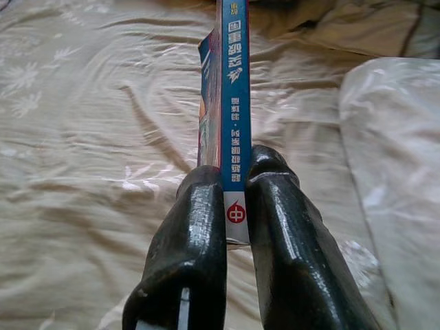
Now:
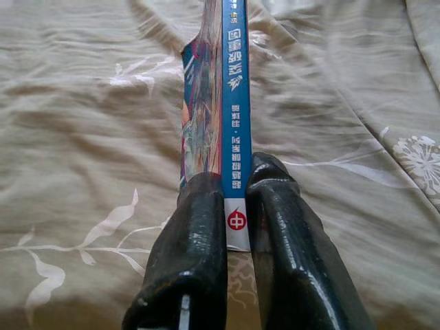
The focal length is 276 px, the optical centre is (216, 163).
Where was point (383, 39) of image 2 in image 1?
[327, 160]
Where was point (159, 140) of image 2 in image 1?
hidden
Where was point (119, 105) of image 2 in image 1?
[129, 205]
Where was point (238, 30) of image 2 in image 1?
moved
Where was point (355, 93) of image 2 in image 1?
hidden
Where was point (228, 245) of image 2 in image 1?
on the gripper
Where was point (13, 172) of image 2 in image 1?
[37, 261]
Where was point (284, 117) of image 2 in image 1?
hidden
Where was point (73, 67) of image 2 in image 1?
[90, 168]
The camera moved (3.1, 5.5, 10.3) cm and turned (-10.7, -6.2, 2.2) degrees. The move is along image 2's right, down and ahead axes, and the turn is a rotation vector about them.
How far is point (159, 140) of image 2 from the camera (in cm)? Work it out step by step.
Same point in image 1: hidden, so can't triangulate
Depth by eye ~ 29.3 cm
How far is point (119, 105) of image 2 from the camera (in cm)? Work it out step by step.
Same point in image 1: (129, 205)
Lens distortion: small
With the camera's turn undone = (129, 205) rotated by (10.7, 6.2, -2.2) degrees = (162, 155)
Disparity in y = 155 - 105 = 50 px
Pixels from centre = 155 - 163 = -8 px
Depth = (focal length * move down - pixels from centre * move ahead) / disparity = (276 * 5.5 - (-8) * 10.3) / 50 = (1518 - (-82.4)) / 50 = 1600.4 / 50 = 32.0 cm
